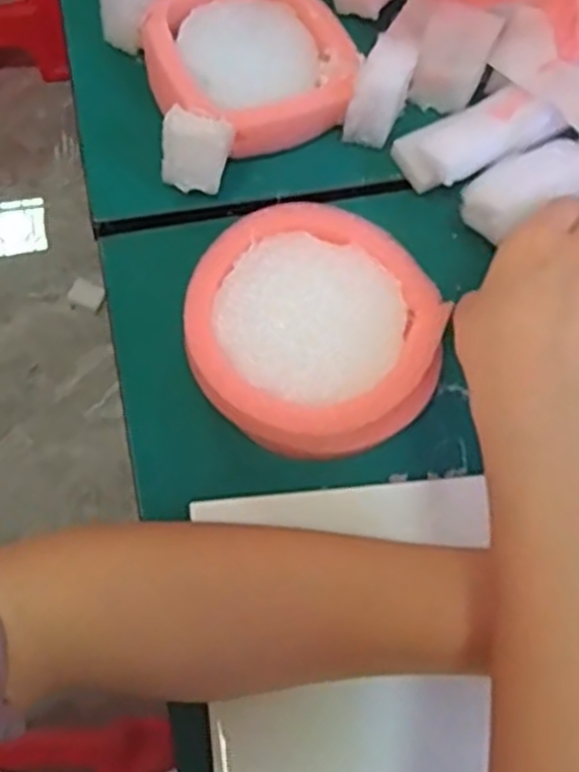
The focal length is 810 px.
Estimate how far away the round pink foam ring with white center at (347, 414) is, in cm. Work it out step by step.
Edge pixels: (183, 307), (453, 307)
Real size: about 11.7 cm
Apparent size = 453 - 183 = 270 px
Distance from the camera = focal length * real size / apparent size = 810 * 11.7 / 270 = 35.1 cm
